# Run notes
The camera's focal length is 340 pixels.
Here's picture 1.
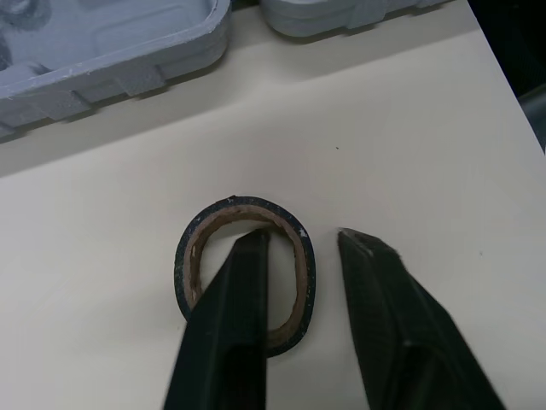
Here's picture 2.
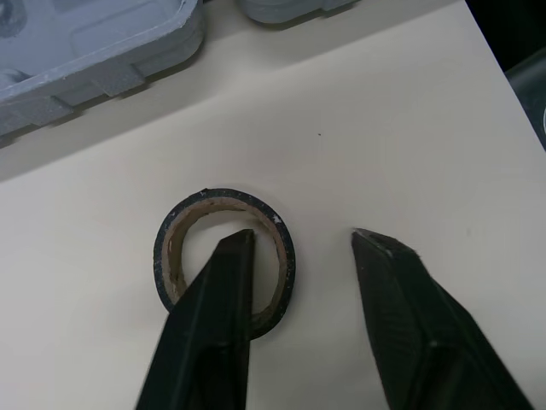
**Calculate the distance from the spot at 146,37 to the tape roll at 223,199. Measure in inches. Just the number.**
2

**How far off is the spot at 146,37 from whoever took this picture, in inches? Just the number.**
4

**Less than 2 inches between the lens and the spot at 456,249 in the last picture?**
no

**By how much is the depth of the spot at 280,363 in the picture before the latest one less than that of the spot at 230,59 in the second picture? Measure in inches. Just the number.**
1

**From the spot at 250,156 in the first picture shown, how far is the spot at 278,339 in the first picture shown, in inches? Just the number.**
2

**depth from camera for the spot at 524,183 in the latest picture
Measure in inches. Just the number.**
4

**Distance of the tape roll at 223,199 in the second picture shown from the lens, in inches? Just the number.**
4

